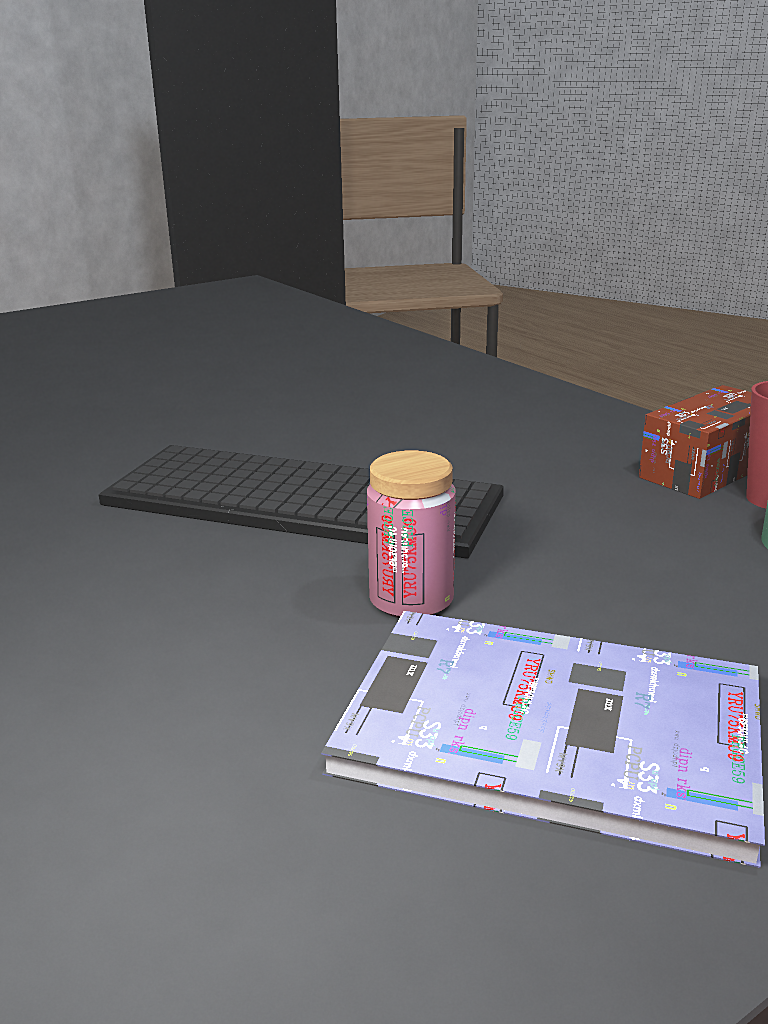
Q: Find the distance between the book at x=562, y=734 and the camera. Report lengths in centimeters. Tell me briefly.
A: I'd say 57.2cm.
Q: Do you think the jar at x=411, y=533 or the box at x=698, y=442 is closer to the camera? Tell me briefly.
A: The jar is nearer.
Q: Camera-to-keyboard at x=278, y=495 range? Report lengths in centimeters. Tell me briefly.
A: It's about 88.5cm away.
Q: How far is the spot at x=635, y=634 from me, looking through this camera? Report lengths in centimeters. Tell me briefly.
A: 69.7cm or so.
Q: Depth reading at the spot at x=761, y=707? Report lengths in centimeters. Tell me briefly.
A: I'd estimate 61.8cm.
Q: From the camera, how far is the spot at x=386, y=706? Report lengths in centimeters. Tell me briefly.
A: That's 59.9cm.
